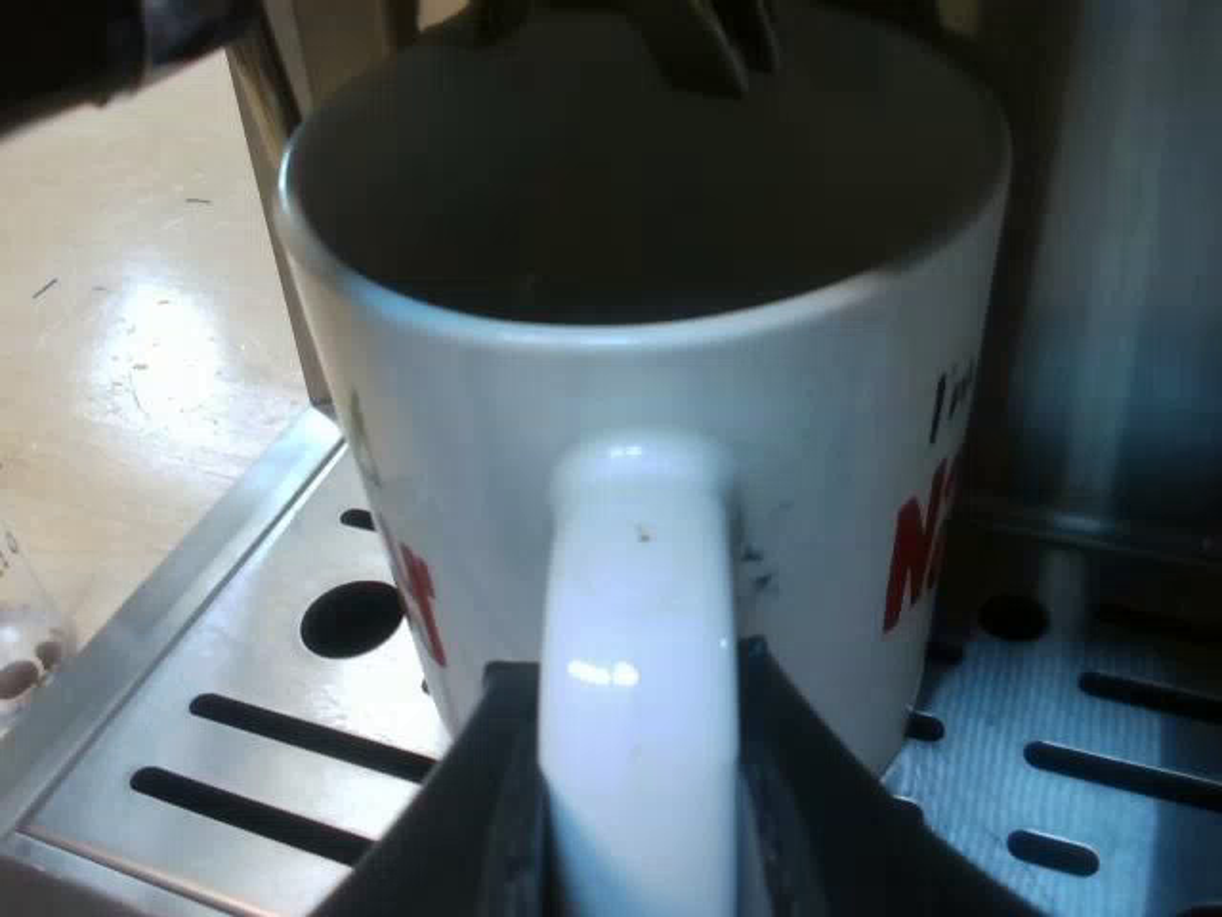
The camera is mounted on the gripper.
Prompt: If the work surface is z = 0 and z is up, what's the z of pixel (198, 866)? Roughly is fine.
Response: Approx. 6 centimeters.

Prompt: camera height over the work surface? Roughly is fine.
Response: Approx. 21 centimeters.

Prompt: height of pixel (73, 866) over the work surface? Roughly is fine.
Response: Approx. 6 centimeters.

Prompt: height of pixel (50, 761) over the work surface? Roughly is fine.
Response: Approx. 6 centimeters.

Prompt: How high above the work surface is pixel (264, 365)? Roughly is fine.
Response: Approx. 0 centimeters.

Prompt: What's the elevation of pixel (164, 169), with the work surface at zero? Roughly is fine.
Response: Approx. 0 centimeters.

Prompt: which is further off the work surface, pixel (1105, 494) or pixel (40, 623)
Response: Pixel (1105, 494).

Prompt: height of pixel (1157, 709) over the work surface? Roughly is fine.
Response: Approx. 6 centimeters.

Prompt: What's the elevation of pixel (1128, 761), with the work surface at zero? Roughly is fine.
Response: Approx. 6 centimeters.

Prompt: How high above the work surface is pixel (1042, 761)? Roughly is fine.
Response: Approx. 6 centimeters.

